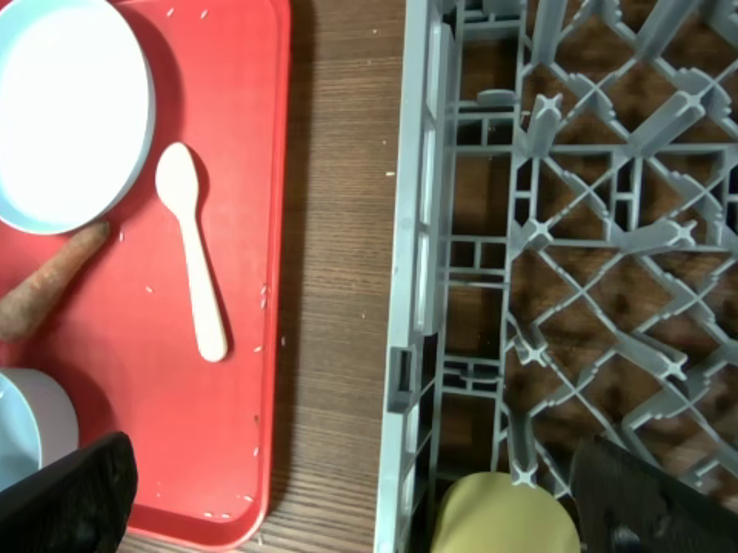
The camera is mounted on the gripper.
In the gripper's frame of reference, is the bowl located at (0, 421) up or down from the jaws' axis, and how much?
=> Move 212 millimeters down.
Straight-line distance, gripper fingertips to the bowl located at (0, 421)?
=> Distance is 443 millimeters.
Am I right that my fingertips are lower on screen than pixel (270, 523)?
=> No.
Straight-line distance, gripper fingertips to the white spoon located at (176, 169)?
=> Distance is 312 millimeters.
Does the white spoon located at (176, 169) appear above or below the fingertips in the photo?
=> The white spoon located at (176, 169) appears above the fingertips in the photo.
